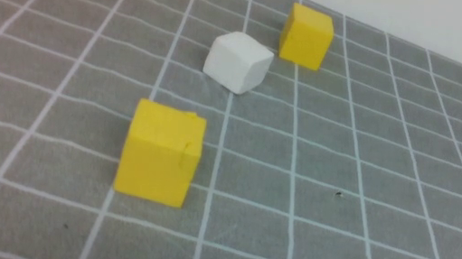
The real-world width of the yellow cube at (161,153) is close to 3.4 cm.
